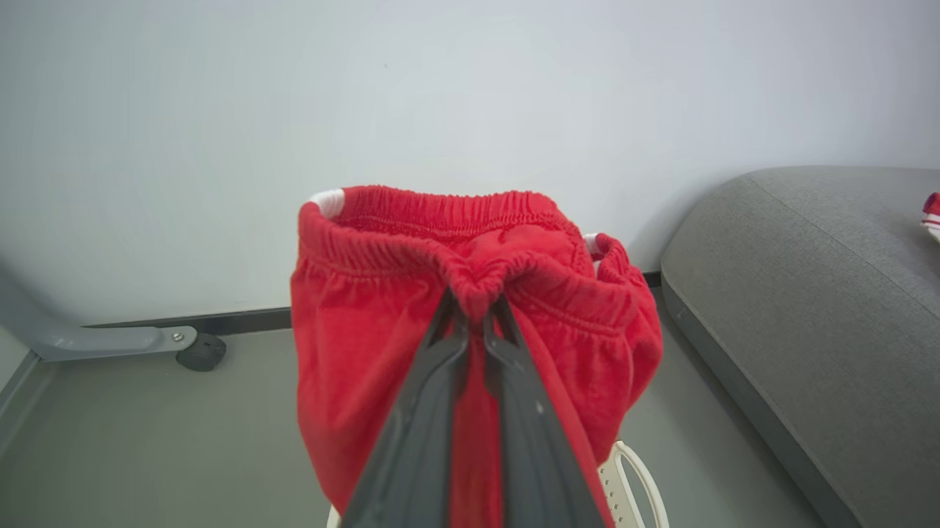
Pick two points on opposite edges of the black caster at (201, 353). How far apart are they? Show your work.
Real size: about 6.4 cm
Opposite edges: (187, 368), (217, 338)
Apparent size = sqrt((217 - 187)^2 + (368 - 338)^2) = 42 px
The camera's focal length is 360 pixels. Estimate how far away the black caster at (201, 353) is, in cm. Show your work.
Distance from the camera = focal length * real size / apparent size = 360 * 6.4 / 42 = 54.9 cm
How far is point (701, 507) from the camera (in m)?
0.48
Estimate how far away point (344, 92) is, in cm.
38.8
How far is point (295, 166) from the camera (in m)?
0.43
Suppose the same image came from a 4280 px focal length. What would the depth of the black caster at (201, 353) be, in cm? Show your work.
Distance from the camera = focal length * real size / apparent size = 4280 * 6.4 / 42 = 652.2 cm
